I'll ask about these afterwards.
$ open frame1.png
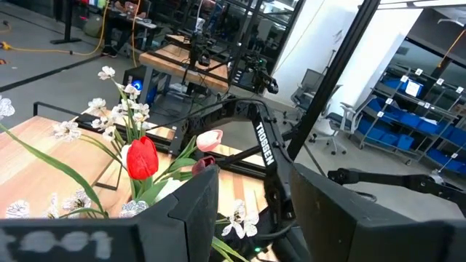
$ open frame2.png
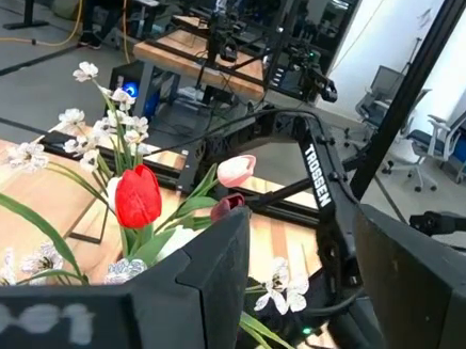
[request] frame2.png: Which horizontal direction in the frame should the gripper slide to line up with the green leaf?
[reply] Left
